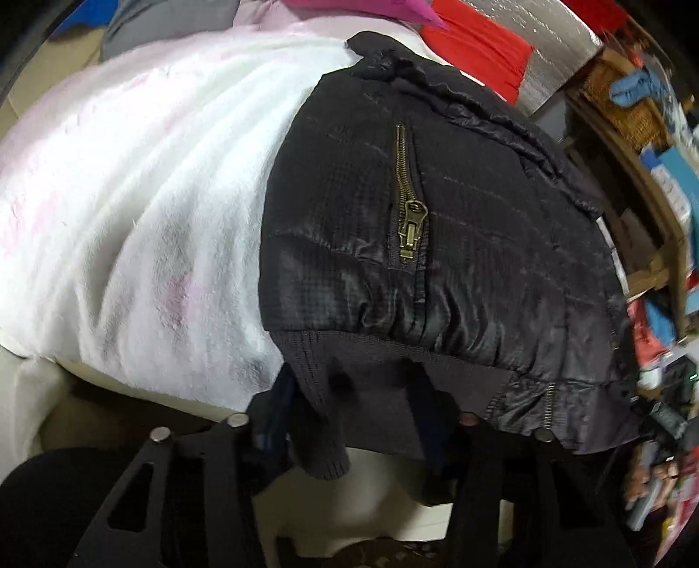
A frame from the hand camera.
What depth would a depth sensor at the camera report for the brass pocket zip near (409, 210)? A rough figure will do.
0.13 metres
What depth would a depth sensor at the camera report for the black quilted jacket near (459, 227)? A rough figure will do.
0.14 metres
What depth would a depth sensor at the camera report for the spot at pixel (180, 153)? A rough figure will do.
0.13 metres
What depth would a depth sensor at the camera report for the spot at pixel (271, 380)? A rough figure will do.
0.12 metres
What depth would a depth sensor at the camera report for the spot at pixel (429, 420)? A rough figure will do.
0.08 metres
What depth would a depth sensor at the camera report for the spot at pixel (190, 456)? A rough figure will do.
0.06 metres
